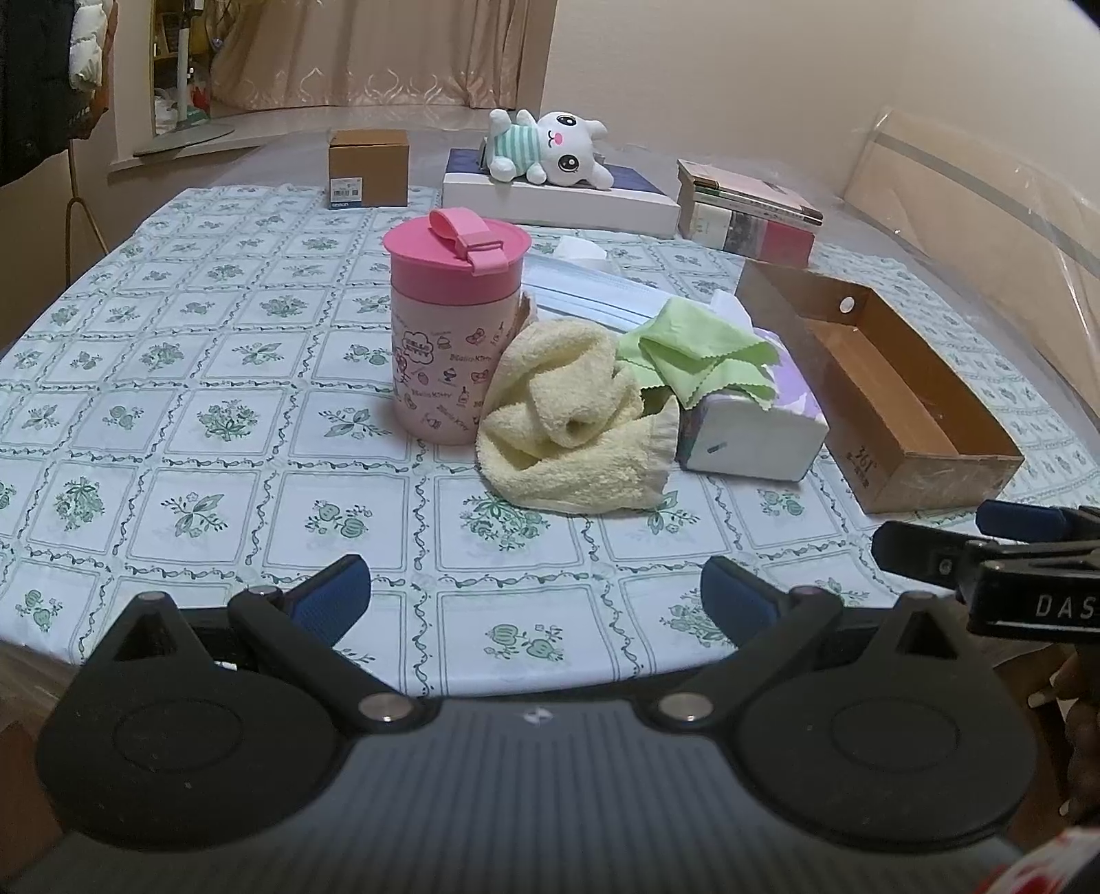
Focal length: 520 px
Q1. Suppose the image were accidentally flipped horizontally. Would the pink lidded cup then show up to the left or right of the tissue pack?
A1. Right.

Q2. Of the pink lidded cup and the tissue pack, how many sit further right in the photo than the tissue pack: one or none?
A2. None.

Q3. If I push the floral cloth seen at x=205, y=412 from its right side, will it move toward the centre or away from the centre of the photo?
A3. Away from the centre.

